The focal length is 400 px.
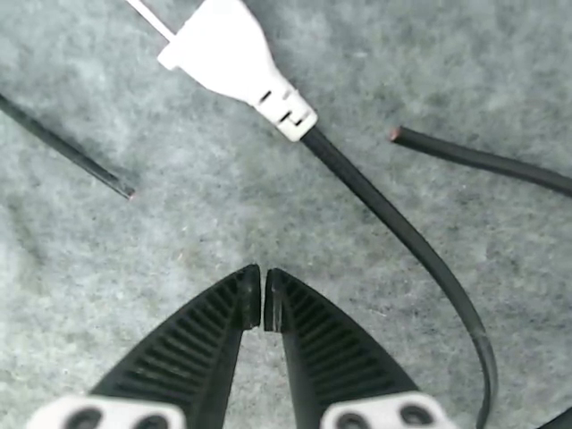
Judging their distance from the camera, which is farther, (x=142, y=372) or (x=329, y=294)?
(x=329, y=294)

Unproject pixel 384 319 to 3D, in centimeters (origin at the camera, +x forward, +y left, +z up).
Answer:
(13.0, -2.9, -3.4)

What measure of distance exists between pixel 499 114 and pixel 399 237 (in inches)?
1.64

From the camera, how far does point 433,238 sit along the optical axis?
0.120m

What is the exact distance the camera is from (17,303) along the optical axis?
5.11 inches

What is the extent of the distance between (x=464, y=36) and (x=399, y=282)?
0.071m

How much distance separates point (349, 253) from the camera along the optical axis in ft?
0.401

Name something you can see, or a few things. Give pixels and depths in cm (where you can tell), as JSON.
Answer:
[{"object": "thick black cable", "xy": [402, 231]}, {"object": "white plug", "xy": [233, 63], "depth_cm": 9.4}]

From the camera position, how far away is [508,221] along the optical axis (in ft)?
0.386

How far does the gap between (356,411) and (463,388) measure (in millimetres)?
84

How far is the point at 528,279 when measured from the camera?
0.124 metres

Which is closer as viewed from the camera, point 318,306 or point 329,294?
point 318,306

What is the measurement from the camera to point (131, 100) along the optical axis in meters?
0.107

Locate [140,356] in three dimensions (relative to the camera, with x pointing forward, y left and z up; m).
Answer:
(0.087, 0.033, -0.030)

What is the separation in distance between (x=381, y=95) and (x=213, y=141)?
4.7 centimetres

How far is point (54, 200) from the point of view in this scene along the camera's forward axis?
0.383 ft

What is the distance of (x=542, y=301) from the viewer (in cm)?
12.7

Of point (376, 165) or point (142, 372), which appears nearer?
point (142, 372)
